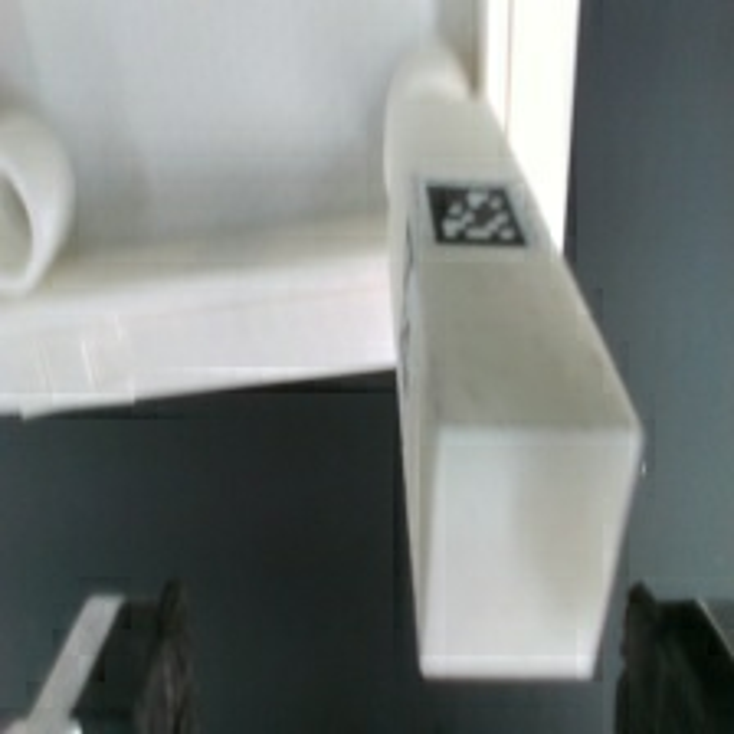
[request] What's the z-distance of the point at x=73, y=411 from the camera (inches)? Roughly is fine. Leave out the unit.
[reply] 10
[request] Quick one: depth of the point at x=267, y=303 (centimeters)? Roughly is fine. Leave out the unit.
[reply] 20
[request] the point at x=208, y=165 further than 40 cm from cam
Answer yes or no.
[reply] No.
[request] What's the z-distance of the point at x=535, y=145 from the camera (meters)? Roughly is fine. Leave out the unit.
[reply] 0.18
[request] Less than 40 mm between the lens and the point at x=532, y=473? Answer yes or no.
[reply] No.
